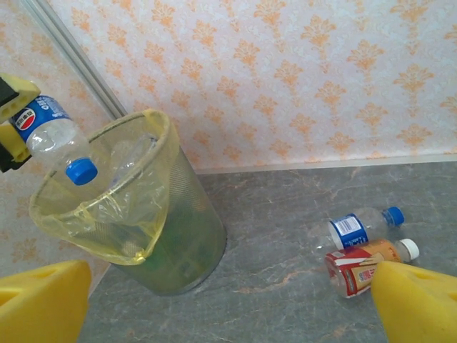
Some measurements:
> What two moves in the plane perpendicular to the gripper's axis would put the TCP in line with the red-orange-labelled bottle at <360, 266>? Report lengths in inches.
Right 7.1 in; down 8.6 in
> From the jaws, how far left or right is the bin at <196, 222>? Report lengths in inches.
Left 2.5 in
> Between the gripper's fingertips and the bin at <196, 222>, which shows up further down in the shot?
The gripper's fingertips
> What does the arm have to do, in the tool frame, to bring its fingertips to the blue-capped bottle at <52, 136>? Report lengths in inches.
Left 8.0 in; down 1.2 in; forward 9.0 in
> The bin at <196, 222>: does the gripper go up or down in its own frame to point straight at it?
Down
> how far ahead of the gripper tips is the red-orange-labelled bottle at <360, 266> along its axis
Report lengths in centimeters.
21.8 cm
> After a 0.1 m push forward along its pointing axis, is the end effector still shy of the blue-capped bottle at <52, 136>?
Yes
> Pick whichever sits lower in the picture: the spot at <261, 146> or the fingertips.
The fingertips
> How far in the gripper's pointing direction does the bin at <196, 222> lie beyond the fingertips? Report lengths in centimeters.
33.9 cm
